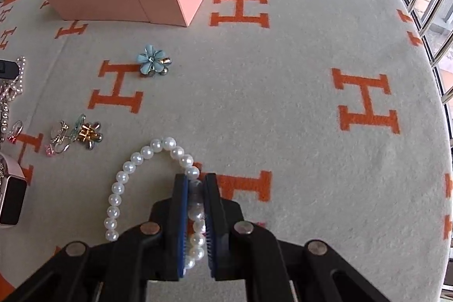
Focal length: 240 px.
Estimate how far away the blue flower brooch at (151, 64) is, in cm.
16.8
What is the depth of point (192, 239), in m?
0.116
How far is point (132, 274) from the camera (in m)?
0.053
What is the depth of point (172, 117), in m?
0.150
